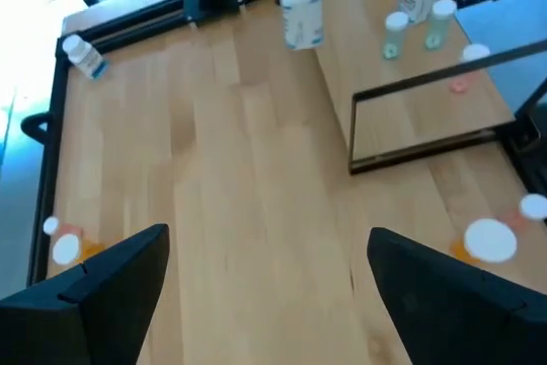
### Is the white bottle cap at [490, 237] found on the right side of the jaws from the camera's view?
yes

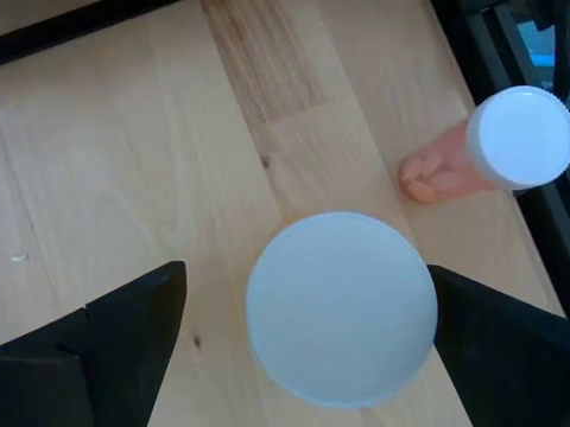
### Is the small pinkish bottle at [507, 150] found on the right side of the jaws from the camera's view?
yes

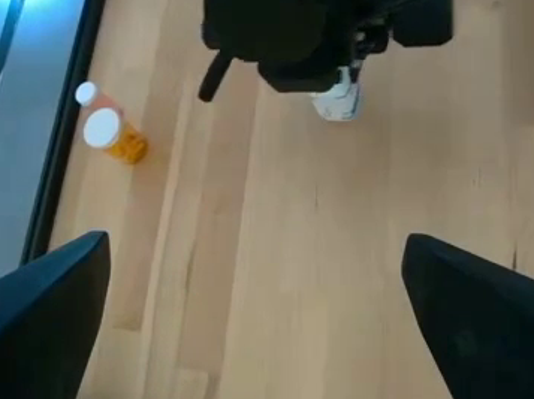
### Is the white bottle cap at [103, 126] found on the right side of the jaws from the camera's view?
no

